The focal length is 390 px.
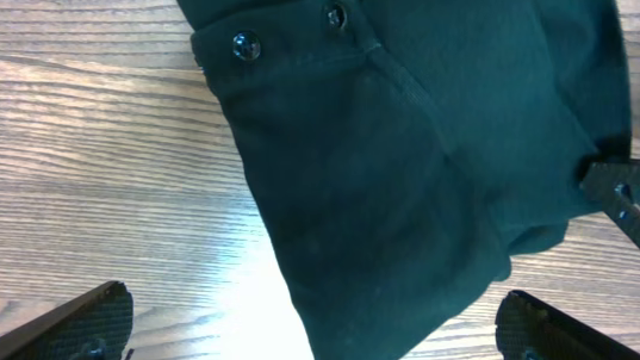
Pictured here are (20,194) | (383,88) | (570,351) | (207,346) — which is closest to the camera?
(570,351)

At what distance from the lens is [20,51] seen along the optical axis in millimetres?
202

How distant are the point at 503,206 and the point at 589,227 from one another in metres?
0.08

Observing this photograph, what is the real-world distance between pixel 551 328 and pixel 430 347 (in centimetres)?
24.7

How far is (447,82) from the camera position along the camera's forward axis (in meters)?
0.21

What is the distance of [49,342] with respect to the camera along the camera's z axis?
0.07 m

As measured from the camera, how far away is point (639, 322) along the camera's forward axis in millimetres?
302

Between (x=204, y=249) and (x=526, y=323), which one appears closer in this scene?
(x=526, y=323)

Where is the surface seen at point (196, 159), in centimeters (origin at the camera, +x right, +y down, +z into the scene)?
(-7.4, -1.3, 23.1)

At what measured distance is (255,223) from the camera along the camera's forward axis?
0.25 meters

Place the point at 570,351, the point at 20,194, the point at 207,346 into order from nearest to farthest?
1. the point at 570,351
2. the point at 20,194
3. the point at 207,346

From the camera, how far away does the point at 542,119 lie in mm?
224

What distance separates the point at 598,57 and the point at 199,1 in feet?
0.73

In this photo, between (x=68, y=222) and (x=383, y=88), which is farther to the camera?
(x=68, y=222)

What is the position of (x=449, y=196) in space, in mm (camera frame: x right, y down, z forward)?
(77, 9, 232)

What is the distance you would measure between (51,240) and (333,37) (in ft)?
0.71

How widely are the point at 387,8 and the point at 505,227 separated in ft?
0.50

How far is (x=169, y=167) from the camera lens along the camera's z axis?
0.23 metres

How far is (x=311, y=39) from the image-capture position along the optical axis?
0.653 ft

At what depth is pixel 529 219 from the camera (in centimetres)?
24.3

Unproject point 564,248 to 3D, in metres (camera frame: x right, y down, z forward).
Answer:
(0.171, 0.048, 0.271)

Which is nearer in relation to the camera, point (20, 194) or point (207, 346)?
point (20, 194)

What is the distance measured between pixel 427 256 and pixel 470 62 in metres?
0.11
